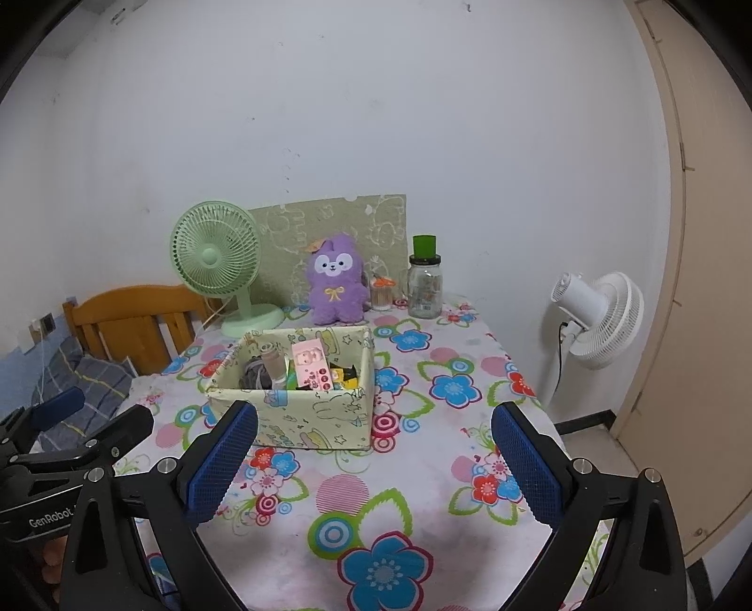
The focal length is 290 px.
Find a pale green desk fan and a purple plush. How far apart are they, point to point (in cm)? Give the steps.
Pale green desk fan: pixel (215, 249), depth ≈ 51.2 cm
Purple plush: pixel (338, 295), depth ≈ 65.5 cm
Difference in the image plane ≈ 25.5 cm
Depth difference = 65.5 - 51.2 = 14.3 cm
Straight-line distance = √(difference in the image plane² + depth difference²) = √(25.5² + 14.3²) = 29.2 cm
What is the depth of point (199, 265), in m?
0.520
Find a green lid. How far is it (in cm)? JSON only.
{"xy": [424, 245], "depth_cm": 60.9}
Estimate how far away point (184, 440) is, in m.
0.341
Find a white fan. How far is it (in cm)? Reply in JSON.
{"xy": [604, 310], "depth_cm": 59.1}
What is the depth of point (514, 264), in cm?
75.9
